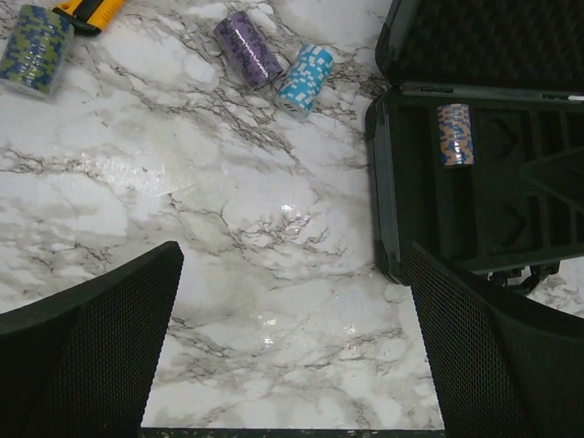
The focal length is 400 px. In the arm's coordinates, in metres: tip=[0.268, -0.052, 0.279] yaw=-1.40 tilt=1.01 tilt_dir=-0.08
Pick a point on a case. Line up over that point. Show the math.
Case: at (504, 34)
Spot straight below the gripper: (206, 240)
Error right in the image ≈ 0.305 m
Error up in the image ≈ 0.228 m
Image right, in the arm's axes = (cos(yaw), sin(yaw)) = (cos(-1.40), sin(-1.40)) = (0.170, -0.985)
Image up, in the arm's axes = (-sin(yaw), cos(yaw)) = (0.985, 0.170)
Move = error right × image right + error up × image up = 0.305 × (0.170, -0.985) + 0.228 × (0.985, 0.170) = (0.276, -0.262) m
New position = tip + move = (0.268, -0.052) + (0.276, -0.262) = (0.544, -0.314) m
Distance to move = √(0.276² + (-0.262)²) = 0.381 m
Already lined up (within 0.02 m)? 0.381 ≥ 0.02, so no
